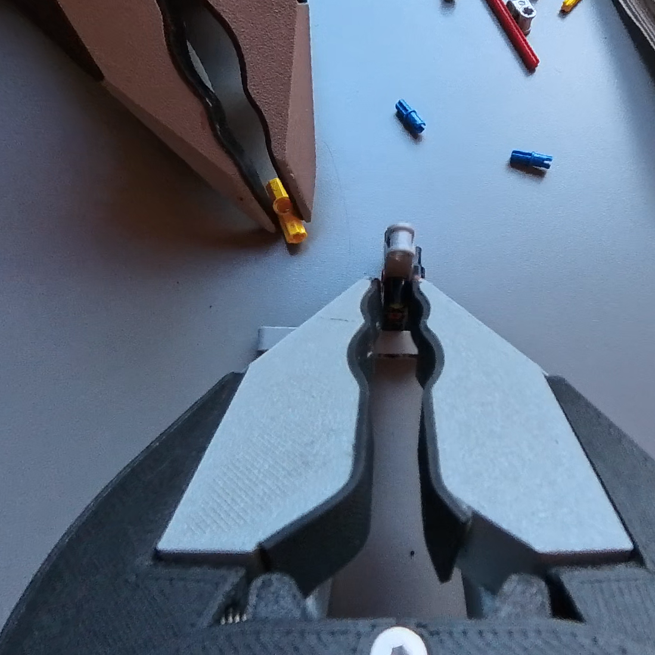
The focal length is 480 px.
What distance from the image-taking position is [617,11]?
20.5 centimetres

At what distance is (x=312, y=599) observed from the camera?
123 mm

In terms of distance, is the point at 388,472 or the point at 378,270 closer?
the point at 388,472

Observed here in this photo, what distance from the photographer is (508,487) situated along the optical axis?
69 mm

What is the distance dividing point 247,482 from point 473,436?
3.7cm

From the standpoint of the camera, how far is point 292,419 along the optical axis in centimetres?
8.6

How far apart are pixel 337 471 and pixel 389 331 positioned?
0.282ft

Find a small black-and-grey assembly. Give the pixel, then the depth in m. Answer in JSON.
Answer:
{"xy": [399, 261], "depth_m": 0.126}

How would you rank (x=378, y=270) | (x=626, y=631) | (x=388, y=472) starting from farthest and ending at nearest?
(x=378, y=270), (x=388, y=472), (x=626, y=631)

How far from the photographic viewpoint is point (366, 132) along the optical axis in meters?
0.192

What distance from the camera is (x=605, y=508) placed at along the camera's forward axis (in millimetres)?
65

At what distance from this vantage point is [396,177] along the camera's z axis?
184 mm

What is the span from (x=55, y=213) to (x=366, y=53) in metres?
0.137

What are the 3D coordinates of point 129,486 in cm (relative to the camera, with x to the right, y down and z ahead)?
(-2.9, 2.4, 7.8)

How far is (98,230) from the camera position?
0.184m

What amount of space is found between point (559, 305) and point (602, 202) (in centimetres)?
4.9

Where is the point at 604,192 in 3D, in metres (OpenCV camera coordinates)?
(0.110, -0.053, 0.175)
